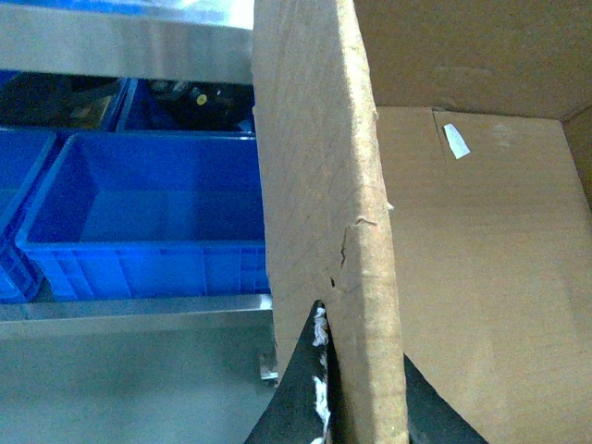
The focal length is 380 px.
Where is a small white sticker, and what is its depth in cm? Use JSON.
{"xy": [455, 140], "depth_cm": 32.3}
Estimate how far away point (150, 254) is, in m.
0.63
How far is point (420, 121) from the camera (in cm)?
31.8
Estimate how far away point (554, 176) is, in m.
0.34
